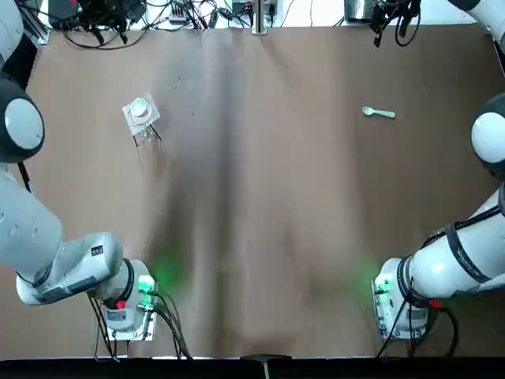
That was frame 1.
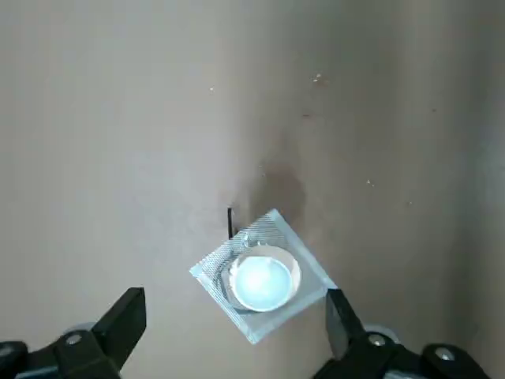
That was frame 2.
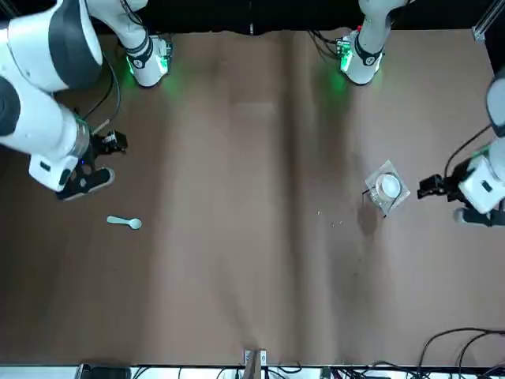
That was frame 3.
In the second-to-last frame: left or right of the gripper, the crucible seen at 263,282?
right
